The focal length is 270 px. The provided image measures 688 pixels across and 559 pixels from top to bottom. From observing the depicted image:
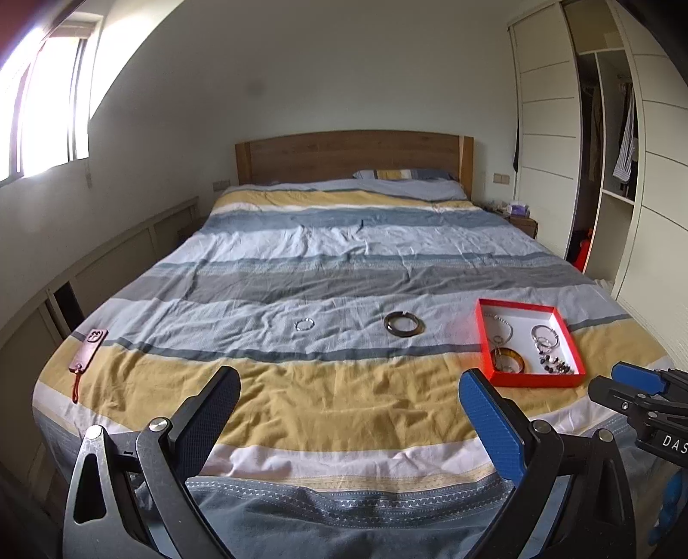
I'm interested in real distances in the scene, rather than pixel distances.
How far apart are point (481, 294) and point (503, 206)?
6.077 ft

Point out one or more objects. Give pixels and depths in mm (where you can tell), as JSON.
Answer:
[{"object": "red strap", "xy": [76, 388]}, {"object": "wooden headboard", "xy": [353, 155], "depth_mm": 1787}, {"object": "wardrobe", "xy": [602, 151]}, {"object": "window", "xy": [47, 103]}, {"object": "dark bangle", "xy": [403, 324]}, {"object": "nightstand", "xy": [523, 222], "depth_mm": 1688}]

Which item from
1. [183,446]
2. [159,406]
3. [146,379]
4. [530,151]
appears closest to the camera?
[183,446]

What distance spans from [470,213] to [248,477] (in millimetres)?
1546

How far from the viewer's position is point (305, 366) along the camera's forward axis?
429 millimetres

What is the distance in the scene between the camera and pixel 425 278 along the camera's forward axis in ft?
2.28

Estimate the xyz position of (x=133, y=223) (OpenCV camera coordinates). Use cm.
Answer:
(-135.6, -43.4, 120.2)

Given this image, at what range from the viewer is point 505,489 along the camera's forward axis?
21.9 cm

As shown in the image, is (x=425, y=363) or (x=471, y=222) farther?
(x=471, y=222)

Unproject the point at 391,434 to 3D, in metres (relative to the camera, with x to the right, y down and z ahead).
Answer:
(0.054, 0.184, 0.311)

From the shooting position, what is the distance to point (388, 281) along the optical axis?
2.241ft

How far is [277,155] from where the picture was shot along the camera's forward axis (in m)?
1.78

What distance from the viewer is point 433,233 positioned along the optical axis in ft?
3.37

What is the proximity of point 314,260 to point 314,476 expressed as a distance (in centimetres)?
63.7

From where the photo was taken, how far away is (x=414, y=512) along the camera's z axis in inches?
8.26

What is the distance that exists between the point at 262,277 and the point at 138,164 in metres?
1.43

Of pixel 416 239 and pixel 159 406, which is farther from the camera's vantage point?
pixel 416 239

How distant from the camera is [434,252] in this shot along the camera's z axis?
33.80 inches
